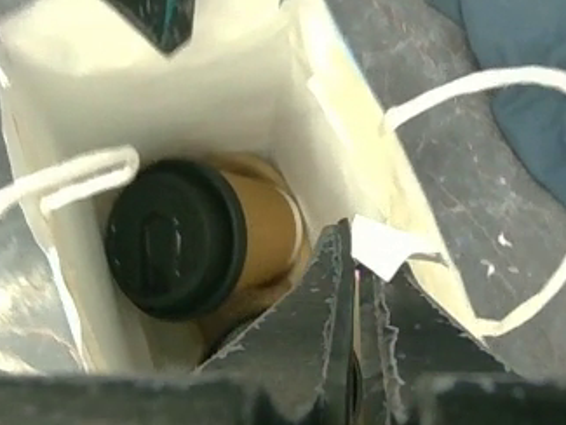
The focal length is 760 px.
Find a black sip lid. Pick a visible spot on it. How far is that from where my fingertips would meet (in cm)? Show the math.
Where the fingertips would meet: pixel (359, 240), depth ≈ 15.0 cm
Black sip lid: pixel (173, 230), depth ≈ 39.2 cm
Ahead = object depth - fingertip depth = 39.2 - 15.0 = 24.2 cm
Right of the fingertips ≈ -9.9 cm
Down from the fingertips ≈ 2.2 cm
Total distance = √(ahead² + right² + down²) = √(24.2² + (-9.9)² + 2.2²) = 26.2 cm
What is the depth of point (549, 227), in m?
0.57
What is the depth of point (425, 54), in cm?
59.8
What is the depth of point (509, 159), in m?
0.58
